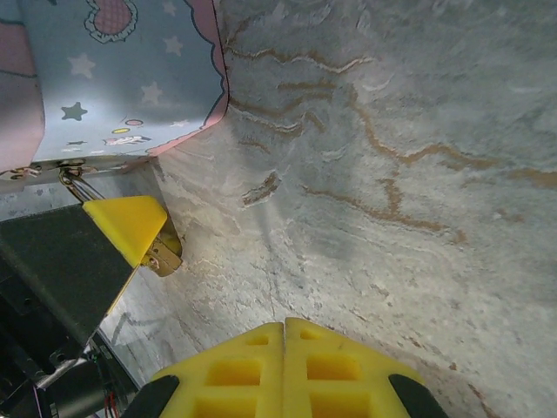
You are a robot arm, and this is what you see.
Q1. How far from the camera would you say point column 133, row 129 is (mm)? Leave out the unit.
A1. 121

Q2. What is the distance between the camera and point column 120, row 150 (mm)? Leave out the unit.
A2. 149

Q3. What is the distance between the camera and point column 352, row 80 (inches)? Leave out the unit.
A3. 3.3

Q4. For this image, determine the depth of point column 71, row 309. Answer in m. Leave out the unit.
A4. 0.135

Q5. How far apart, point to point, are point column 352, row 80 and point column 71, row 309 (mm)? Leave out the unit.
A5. 135

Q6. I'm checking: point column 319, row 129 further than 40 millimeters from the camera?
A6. yes

